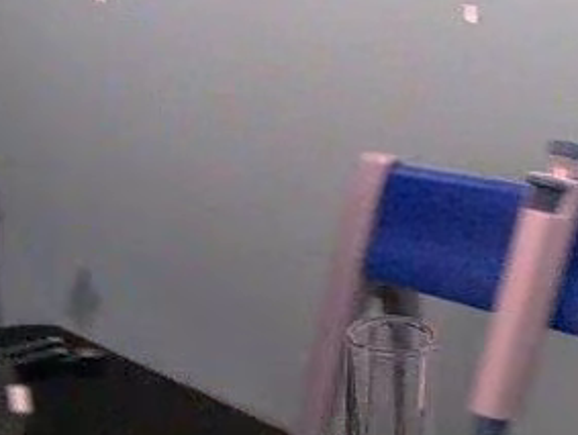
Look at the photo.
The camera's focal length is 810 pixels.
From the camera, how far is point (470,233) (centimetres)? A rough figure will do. 43
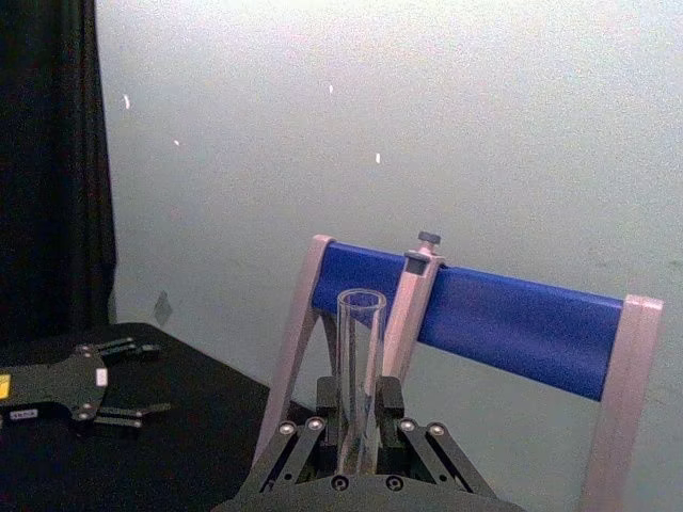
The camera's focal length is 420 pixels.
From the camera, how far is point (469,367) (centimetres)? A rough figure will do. 46
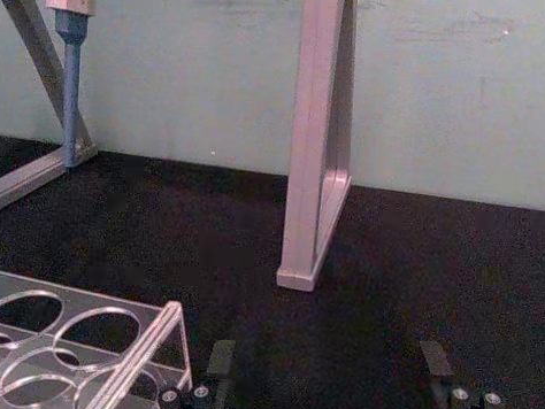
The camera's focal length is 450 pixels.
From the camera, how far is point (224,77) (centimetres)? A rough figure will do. 45
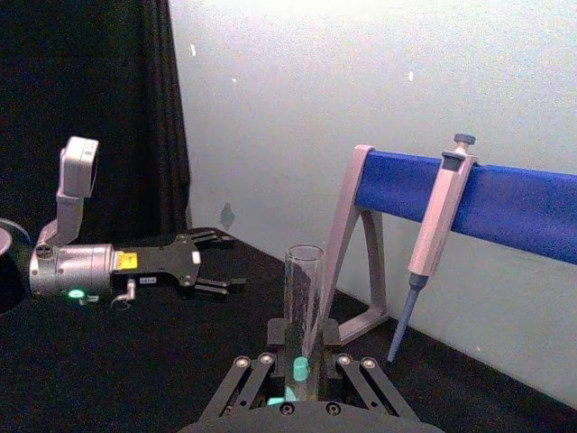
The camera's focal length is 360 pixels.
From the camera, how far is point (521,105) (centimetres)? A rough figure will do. 39
